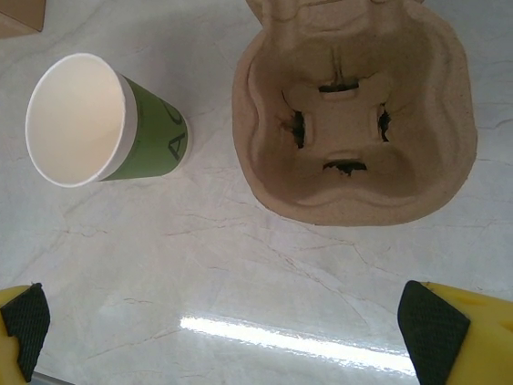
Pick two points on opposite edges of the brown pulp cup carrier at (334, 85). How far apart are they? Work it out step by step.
Real span ≈ 10.6 cm
Edge pixels: (233, 87), (469, 84)
Span in the image = √((469 − 233)² + (87 − 84)²) = 236 px
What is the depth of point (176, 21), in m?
0.333
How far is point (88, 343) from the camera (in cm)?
35.1
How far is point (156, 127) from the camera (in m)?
0.249
